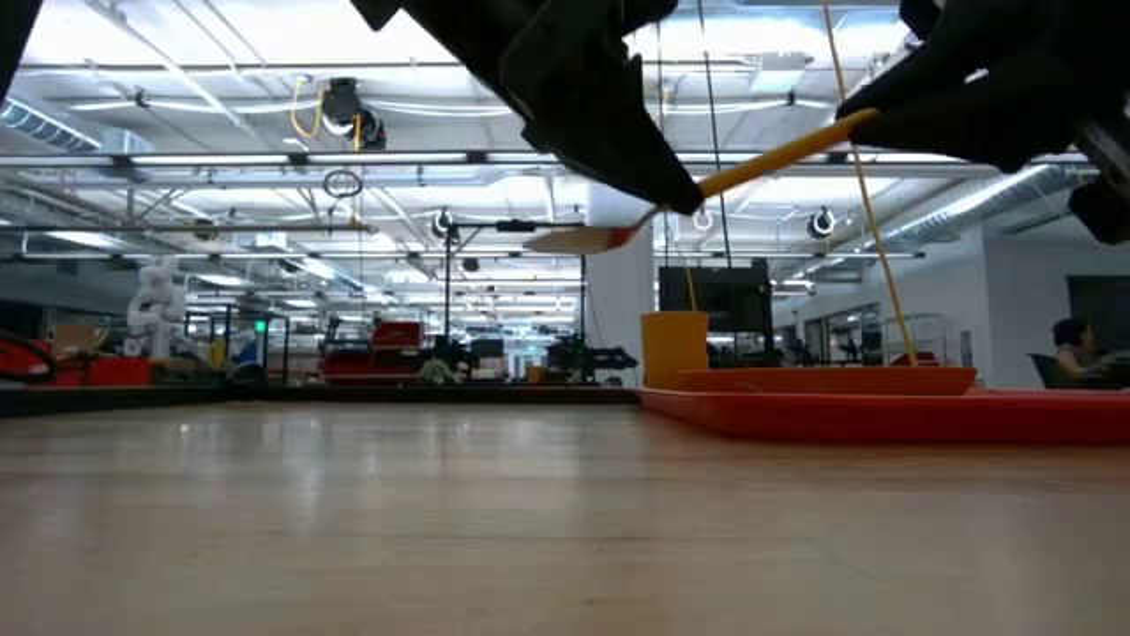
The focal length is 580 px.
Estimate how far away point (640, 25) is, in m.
0.32
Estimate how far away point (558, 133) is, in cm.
33.1
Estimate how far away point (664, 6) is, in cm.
31.7
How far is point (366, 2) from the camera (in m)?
0.31
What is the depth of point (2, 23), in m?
0.38
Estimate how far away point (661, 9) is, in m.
0.32
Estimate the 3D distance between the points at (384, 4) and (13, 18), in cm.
27.4
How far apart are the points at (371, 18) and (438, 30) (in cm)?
4.4
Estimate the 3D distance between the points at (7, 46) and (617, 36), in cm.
40.5
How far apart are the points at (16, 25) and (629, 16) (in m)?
0.42
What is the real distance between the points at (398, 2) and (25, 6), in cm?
27.8
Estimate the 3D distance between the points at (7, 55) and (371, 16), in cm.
27.4
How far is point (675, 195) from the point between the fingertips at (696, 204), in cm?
1.7
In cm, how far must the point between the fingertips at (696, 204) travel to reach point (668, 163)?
2.9
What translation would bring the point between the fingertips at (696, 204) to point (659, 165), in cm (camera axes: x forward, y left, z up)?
-1.6, 2.2, 1.7
